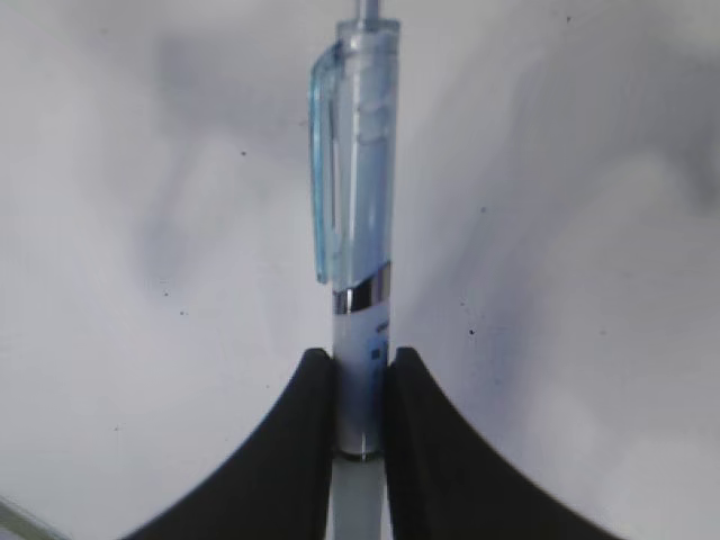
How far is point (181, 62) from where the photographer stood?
0.537 feet

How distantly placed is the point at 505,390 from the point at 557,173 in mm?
69

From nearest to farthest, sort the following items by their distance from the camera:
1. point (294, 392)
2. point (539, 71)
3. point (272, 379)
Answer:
point (294, 392) → point (539, 71) → point (272, 379)

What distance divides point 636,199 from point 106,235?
16.2 centimetres

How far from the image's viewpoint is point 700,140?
0.501ft

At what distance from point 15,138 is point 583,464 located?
20.8 centimetres

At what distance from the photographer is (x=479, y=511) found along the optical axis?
0.064 meters

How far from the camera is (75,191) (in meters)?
0.177

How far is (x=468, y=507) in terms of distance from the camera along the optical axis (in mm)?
65

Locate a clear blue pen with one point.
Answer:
[357,203]

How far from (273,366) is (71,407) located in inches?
2.97

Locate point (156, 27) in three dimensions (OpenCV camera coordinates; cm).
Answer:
(-6.0, -6.5, 16.2)

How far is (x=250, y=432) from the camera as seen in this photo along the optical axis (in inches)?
7.42

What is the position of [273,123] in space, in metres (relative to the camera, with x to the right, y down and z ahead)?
(-0.026, -0.037, 0.164)

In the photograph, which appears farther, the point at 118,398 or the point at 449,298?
the point at 118,398

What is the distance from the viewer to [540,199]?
6.32 inches

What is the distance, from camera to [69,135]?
17.3 centimetres

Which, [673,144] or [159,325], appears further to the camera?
[159,325]
